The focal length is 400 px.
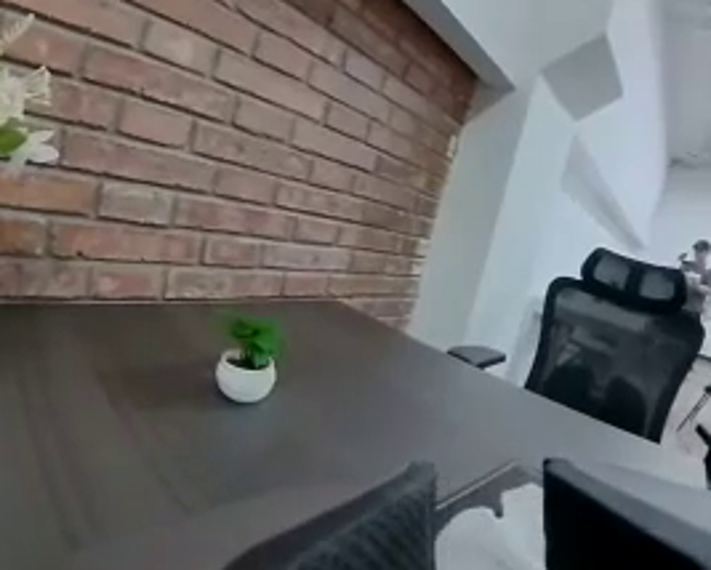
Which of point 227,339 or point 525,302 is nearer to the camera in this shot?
point 227,339

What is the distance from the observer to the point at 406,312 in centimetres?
120.2

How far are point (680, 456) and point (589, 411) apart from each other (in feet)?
2.005

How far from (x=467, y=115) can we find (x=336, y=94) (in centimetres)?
49.0

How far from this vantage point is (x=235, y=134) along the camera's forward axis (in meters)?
0.681

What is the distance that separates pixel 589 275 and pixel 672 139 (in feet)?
14.492

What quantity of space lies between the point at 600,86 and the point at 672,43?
2.531 meters

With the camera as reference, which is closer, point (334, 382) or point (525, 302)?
point (334, 382)

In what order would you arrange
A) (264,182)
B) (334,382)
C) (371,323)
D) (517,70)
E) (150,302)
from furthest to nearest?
(517,70) > (371,323) > (264,182) > (150,302) > (334,382)

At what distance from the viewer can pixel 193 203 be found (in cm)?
67.3

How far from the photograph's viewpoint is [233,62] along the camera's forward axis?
2.057 ft

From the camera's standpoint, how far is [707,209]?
11.021 feet

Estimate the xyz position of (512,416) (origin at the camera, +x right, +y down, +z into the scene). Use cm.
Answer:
(21.8, 19.6, 53.3)

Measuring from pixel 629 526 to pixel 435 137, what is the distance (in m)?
1.097

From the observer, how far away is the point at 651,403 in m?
0.913

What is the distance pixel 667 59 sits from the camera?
2498mm

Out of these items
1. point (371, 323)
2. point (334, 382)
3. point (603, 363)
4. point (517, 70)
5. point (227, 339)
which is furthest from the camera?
point (603, 363)

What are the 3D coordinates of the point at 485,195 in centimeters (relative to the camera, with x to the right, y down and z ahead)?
(35.4, -25.3, 105.8)

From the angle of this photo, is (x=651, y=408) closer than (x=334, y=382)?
No

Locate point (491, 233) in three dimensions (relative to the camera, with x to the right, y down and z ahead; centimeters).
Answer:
(36.6, -14.5, 104.9)

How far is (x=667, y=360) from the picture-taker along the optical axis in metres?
0.931

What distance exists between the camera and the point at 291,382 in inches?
20.77

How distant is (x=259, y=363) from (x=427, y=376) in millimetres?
287
